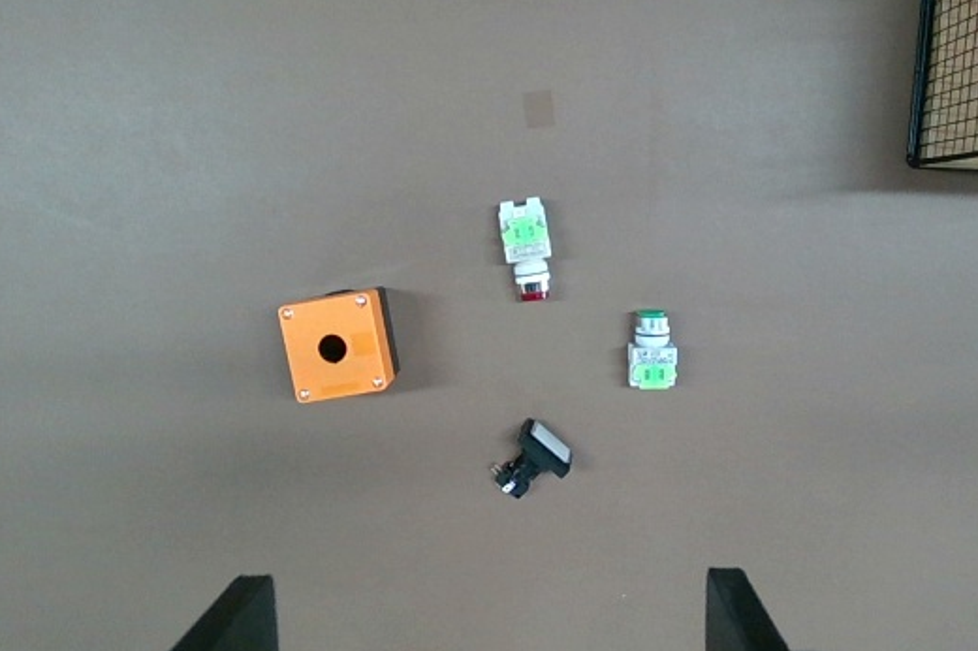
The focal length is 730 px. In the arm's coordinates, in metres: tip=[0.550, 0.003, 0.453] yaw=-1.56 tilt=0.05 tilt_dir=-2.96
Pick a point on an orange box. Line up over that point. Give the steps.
Orange box: at (337, 333)
Spot straight below the gripper: (525, 311)
Gap right in the picture ≈ -0.142 m
Gap up in the picture ≈ -0.004 m
Picture right, in the arm's axes = (cos(yaw), sin(yaw)) = (cos(-1.56), sin(-1.56)) = (0.011, -1.000)
Picture up, in the arm's axes = (-sin(yaw), cos(yaw)) = (1.000, 0.011)
Move = gap right * picture right + gap up * picture up = -0.142 * (0.011, -1.000) + (-0.004) * (1.000, 0.011) = (-0.006, 0.142) m
Goal = tip + move = (0.550, 0.003) + (-0.006, 0.142) = (0.544, 0.145) m
Length of the move = sqrt((-0.006)^2 + 0.142^2) = 0.142 m
Lined up before moving (within 0.02 m)? 0.142 >= 0.02, so no
